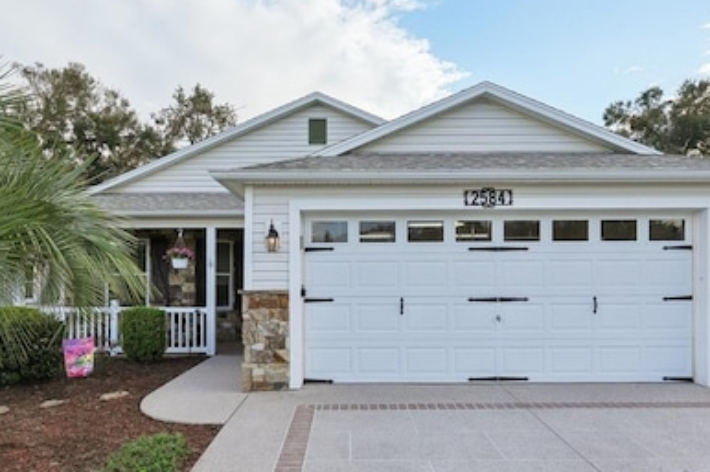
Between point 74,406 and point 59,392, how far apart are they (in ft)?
3.22

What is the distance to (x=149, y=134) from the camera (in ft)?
76.1

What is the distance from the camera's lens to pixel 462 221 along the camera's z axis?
6.92 m

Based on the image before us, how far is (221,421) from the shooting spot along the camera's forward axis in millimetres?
5370

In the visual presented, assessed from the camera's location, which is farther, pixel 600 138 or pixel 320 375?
pixel 600 138

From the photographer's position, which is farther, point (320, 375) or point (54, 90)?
point (54, 90)

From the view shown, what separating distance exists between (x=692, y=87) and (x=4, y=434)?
3043 centimetres

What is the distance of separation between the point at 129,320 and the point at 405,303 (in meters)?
4.83

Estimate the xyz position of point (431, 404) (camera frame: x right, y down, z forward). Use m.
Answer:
(0.85, 1.91, 5.95)

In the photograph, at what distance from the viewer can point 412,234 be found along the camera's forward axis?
6914 mm

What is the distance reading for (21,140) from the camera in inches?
144

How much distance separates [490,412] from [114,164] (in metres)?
21.2

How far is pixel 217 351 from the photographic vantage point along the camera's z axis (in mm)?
9814

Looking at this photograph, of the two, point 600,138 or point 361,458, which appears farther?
point 600,138

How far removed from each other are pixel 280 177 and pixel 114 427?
3341mm

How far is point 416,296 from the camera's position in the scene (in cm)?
689

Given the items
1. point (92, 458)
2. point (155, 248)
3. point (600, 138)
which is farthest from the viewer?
point (155, 248)

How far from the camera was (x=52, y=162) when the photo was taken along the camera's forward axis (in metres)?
3.78

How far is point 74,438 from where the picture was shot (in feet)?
16.5

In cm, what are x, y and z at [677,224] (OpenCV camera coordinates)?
(421, -15, 695)

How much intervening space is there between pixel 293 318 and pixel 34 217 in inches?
145

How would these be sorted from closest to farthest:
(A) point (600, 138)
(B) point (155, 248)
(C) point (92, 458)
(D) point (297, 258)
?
(C) point (92, 458)
(D) point (297, 258)
(A) point (600, 138)
(B) point (155, 248)

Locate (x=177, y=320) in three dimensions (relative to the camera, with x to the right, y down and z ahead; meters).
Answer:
(-3.37, 1.59, 9.67)
